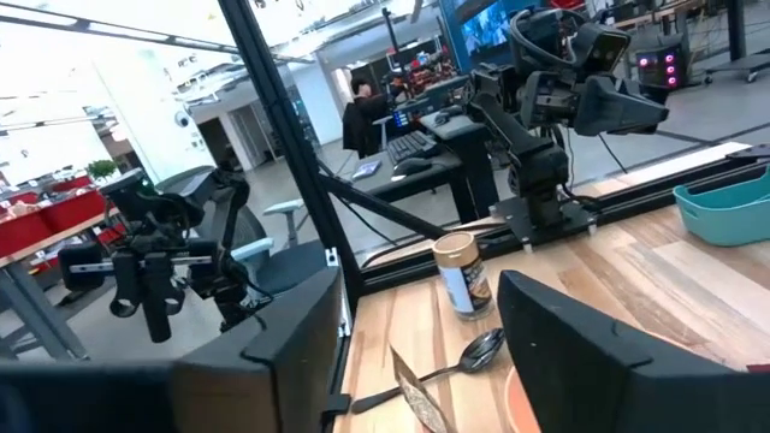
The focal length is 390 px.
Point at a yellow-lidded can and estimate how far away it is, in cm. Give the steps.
Position in the image: (455, 248)
Edges: (450, 233), (478, 318)
Span in pixels = √((478 - 450)² + (318 - 233)²) = 89 px
Physical span ≈ 12.1 cm
Distance = focal length · physical span / span in pixels = 390 · 12.1 / 89 = 53.0 cm
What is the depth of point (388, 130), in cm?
381.4
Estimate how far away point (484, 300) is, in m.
0.530
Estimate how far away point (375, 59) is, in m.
4.674
